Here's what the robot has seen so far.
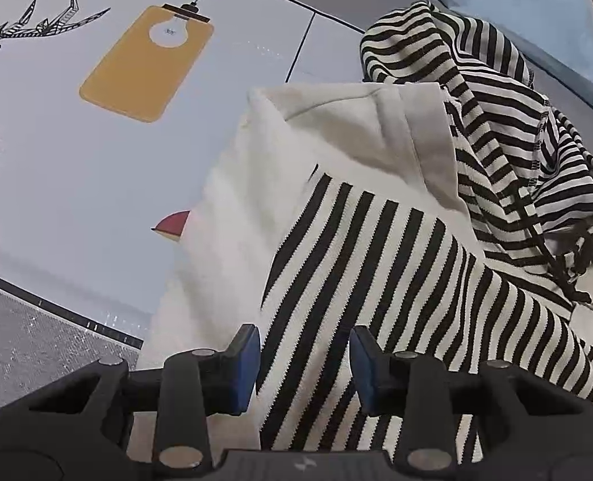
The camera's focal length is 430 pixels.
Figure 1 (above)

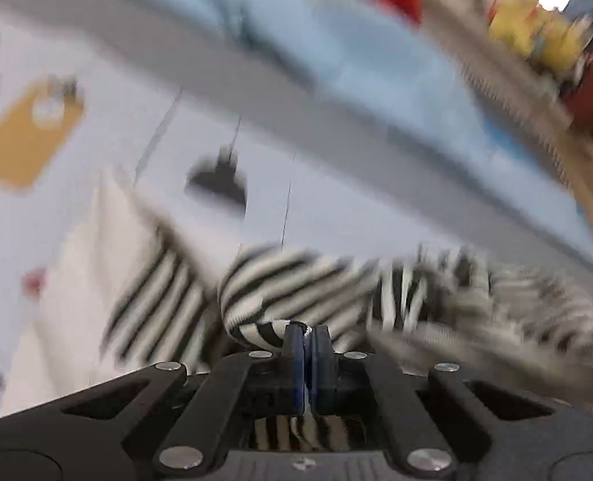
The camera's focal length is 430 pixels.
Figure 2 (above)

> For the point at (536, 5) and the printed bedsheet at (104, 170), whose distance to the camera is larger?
The point at (536, 5).
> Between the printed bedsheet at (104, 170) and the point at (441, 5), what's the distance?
41.6 in.
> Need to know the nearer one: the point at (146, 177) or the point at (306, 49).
The point at (146, 177).
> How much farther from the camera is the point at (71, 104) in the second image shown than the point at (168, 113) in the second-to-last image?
2.2 in.
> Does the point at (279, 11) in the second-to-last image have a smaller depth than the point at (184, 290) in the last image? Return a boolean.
False
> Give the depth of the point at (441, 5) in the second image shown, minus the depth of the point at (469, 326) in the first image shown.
29.8 in.
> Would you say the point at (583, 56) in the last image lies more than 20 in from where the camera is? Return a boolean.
True
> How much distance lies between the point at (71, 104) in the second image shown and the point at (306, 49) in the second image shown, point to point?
13.7 in.
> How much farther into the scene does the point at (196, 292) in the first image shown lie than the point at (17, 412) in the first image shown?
5.7 in.
